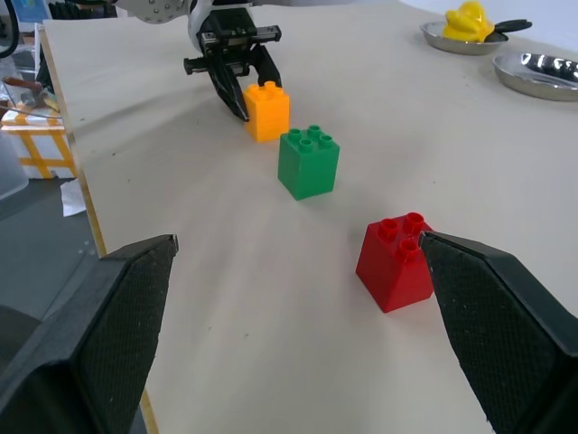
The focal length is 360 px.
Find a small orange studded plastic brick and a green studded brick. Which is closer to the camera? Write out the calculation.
Small orange studded plastic brick: at (267, 101), depth: about 29.8 cm
Green studded brick: at (308, 151), depth: about 23.9 cm
Depths: 23.9 < 29.8
Closer: green studded brick
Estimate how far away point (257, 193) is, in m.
0.260
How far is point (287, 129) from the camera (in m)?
0.324
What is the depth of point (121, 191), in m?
0.254
